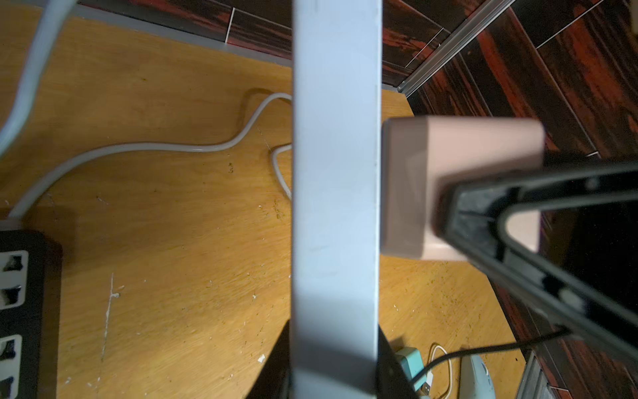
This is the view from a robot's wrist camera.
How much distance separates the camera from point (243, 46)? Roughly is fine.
36 centimetres.

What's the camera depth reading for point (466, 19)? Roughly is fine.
49 centimetres.

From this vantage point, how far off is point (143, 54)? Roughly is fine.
27 centimetres.

